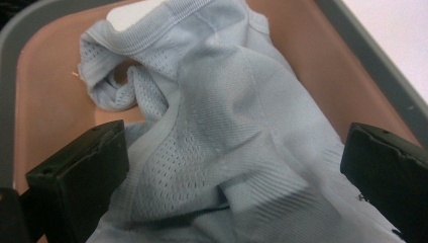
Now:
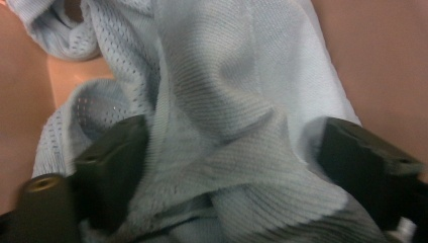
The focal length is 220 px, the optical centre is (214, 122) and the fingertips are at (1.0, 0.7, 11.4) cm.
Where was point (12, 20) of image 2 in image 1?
[79, 86]
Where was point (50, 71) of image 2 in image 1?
[97, 119]
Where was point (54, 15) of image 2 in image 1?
[106, 80]
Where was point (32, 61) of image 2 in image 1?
[85, 112]
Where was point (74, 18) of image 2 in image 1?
[119, 82]
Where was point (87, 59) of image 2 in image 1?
[126, 109]
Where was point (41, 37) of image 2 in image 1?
[96, 95]
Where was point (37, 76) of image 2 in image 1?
[89, 123]
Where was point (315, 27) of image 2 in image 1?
[295, 78]
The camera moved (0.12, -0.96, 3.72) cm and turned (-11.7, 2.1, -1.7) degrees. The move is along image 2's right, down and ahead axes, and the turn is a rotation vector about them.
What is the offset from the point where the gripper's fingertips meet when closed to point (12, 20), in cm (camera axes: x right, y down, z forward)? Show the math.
In image 1: (79, 86)
Lens distortion: small
Corrected for the turn = (79, 86) rotated by (11.7, -2.1, 1.7) degrees = (61, 31)
Shift in x = 61 − 12 = 49 px
Pixels from centre = 61 − 214 = -153 px
Depth = (focal length × move right − pixels from centre × move ahead) / shift = (220 × 0.12 − (-153) × 3.72) / 49 = (26.4 − (-569.16)) / 49 = 595.56 / 49 = 12.2 cm
Right of the camera = (x − centre x) × depth / focal length = (12 − 214) × 12.2 / 220 = -11.2 cm
Down from the camera = (y − centre y) × depth / focal length = (20 − 122) × 12.2 / 220 = -5.7 cm
From the fingertips = (right, down, depth) − fingertips = (-11.2, -5.7, 12.2) − (1.0, 0.7, 11.4) = (-12.2, -6.4, 0.8) cm
Between the fingers? no
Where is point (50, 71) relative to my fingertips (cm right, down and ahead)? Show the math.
In image 1: (97, 119)
Lens distortion: small
Corrected for the turn = (97, 119) rotated by (11.7, -2.1, 1.7) degrees = (84, 69)
Shift in x = 84 − 50 = 34 px
Pixels from centre = 84 − 214 = -130 px
Depth = (focal length × move right − pixels from centre × move ahead) / shift = (220 × 0.12 − (-130) × 3.72) / 34 = (26.4 − (-483.6)) / 34 = 510 / 34 = 15.0 cm
Right of the camera = (x − centre x) × depth / focal length = (50 − 214) × 15.0 / 220 = -11.2 cm
Down from the camera = (y − centre y) × depth / focal length = (71 − 122) × 15.0 / 220 = -3.5 cm
From the fingertips = (right, down, depth) − fingertips = (-11.2, -3.5, 15.0) − (1.0, 0.7, 11.4) = (-12.2, -4.2, 3.6) cm
Between the fingers? no
